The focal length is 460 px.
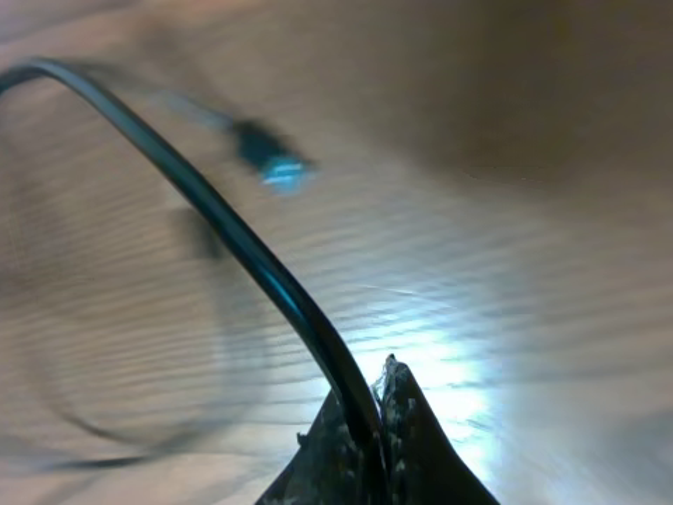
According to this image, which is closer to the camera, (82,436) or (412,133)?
(412,133)

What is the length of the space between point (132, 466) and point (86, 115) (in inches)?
6.59

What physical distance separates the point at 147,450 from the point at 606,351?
209 mm

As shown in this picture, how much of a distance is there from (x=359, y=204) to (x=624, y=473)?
14.2 centimetres

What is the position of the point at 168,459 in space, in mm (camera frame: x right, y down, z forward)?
(-80, 100, 223)

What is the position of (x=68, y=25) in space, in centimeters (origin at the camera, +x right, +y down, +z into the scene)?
(-11.1, -9.4, 19.3)

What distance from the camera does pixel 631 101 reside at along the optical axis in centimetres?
14.0

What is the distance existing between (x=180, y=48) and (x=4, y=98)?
0.091 meters

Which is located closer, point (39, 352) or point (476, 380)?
point (476, 380)

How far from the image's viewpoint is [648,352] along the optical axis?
0.153m

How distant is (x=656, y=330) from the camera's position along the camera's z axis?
0.494 feet

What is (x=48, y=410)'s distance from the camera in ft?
0.786

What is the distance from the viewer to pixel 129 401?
0.732ft

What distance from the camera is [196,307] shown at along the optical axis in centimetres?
20.2

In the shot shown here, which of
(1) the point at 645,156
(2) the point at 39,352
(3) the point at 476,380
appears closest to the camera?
(1) the point at 645,156

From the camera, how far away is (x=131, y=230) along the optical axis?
20.4 cm

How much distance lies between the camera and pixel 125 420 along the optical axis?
0.742 feet

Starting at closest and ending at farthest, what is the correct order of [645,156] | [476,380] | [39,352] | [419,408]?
[419,408] < [645,156] < [476,380] < [39,352]

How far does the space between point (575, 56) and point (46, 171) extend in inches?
8.66

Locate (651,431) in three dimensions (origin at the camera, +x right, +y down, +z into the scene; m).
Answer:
(0.114, 0.065, 0.157)

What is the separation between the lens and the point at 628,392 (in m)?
0.157

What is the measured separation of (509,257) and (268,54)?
0.117 m

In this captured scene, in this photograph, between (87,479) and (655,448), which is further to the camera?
(87,479)
